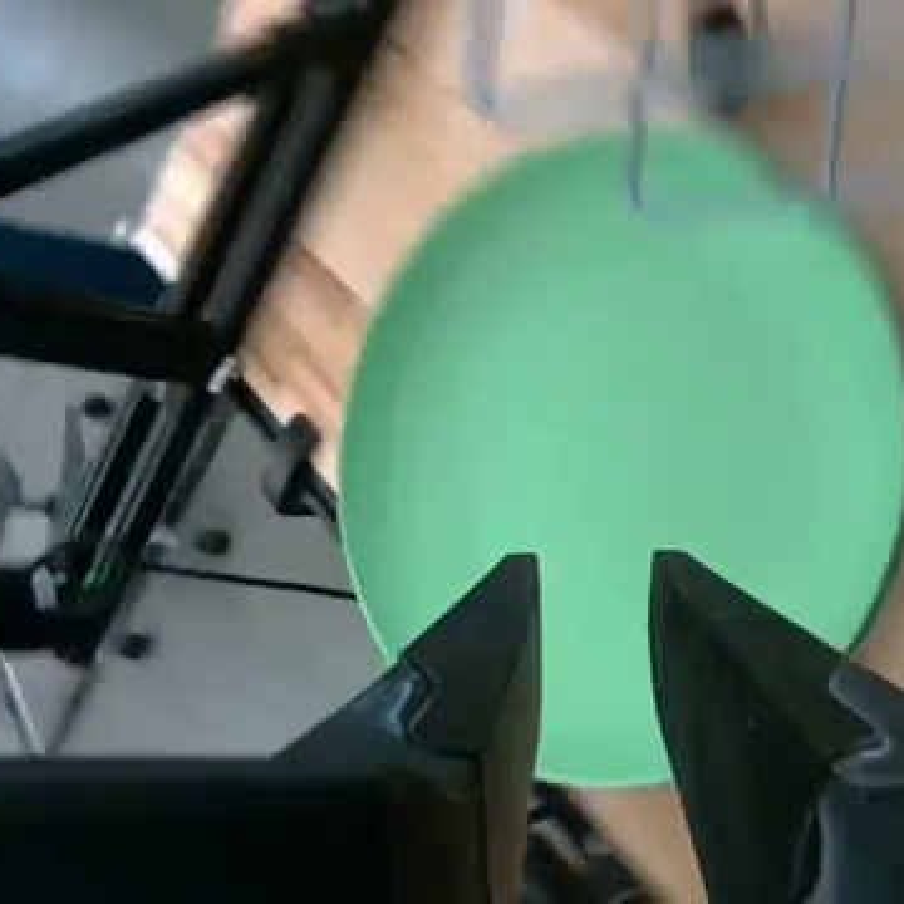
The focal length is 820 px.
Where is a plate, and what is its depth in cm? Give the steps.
Location: (629, 428)
Endpoints: (399, 271), (862, 630)
Size in the image = √((862 - 399)² + (630 - 271)²) = 586 px
True size ≈ 24.9 cm
Depth = focal length × true size / size in the image = 820 × 24.9 / 586 = 34.8 cm
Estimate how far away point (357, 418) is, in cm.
39.2
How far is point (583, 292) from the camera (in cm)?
36.2
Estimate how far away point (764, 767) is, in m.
0.072
